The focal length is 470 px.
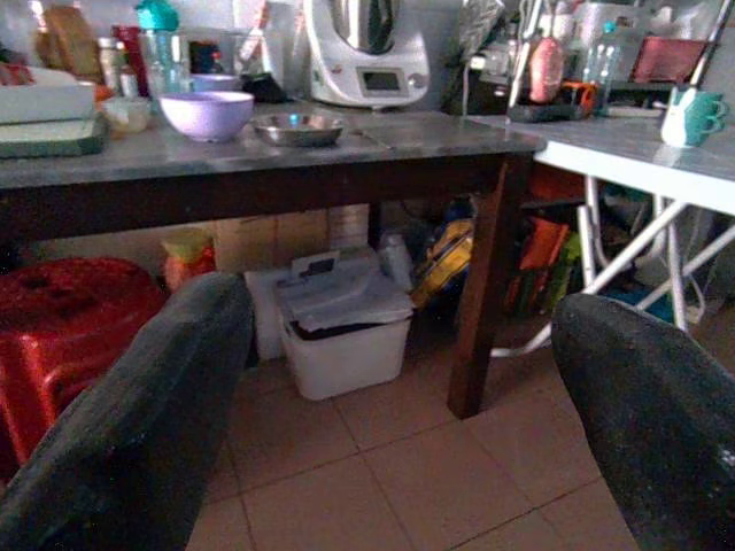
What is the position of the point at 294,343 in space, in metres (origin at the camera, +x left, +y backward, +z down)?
(0.185, -1.115, 0.165)

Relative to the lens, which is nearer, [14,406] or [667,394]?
[667,394]

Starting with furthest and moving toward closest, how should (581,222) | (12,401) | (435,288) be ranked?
(435,288) → (581,222) → (12,401)

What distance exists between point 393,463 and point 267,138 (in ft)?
2.428

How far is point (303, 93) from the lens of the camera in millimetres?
1245

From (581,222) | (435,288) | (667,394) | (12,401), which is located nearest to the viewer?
(667,394)

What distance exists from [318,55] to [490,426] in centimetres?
96.4

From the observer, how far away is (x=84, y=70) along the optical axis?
3.181ft

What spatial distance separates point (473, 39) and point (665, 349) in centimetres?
136.3

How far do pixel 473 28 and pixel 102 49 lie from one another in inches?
35.44

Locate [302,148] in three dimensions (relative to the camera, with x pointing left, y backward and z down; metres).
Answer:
(0.104, -0.697, -0.188)

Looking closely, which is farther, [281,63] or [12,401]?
[281,63]

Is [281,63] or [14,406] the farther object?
[281,63]

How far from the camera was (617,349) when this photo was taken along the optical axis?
3.12 inches

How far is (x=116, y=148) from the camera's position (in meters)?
0.661

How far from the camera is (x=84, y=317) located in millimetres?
741

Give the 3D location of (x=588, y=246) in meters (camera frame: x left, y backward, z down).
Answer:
(-0.493, -1.065, -0.065)

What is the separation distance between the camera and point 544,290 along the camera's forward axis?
4.920ft

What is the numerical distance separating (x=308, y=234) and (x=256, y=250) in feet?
0.462

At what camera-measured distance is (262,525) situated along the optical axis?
35.61 inches

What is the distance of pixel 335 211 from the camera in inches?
50.05

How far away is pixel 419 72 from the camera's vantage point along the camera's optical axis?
111.7 centimetres

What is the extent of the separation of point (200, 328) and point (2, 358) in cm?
80.0
